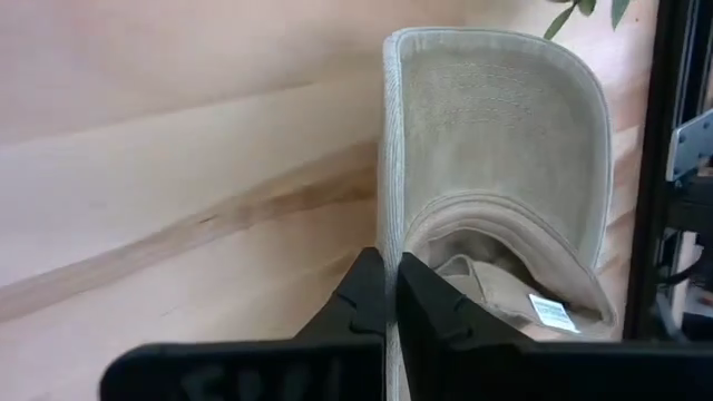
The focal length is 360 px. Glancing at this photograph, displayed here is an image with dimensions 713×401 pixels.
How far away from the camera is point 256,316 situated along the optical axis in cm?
17.1

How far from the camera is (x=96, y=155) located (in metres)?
0.124

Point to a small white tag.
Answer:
(552, 315)

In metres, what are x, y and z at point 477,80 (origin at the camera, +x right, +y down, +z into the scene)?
(0.051, -0.053, 0.156)

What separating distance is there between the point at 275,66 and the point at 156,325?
0.118 metres

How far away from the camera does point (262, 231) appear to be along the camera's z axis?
16.2cm

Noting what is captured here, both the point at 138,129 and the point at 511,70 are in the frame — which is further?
the point at 511,70

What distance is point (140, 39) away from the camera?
123mm

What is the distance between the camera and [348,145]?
0.176 m

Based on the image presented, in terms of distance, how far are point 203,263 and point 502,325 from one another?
0.415ft

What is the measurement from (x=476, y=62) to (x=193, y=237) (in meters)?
0.138

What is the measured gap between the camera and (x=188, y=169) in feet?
0.461

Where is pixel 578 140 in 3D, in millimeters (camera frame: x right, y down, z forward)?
(102, -29, 166)

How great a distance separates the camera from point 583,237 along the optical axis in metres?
0.172

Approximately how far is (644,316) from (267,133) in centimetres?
45.3

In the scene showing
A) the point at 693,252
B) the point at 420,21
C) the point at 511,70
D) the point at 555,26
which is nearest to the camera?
the point at 511,70

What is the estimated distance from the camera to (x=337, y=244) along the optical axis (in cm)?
18.6

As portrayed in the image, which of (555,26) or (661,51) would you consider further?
(661,51)

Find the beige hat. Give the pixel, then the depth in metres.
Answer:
[501, 134], 0.169 metres
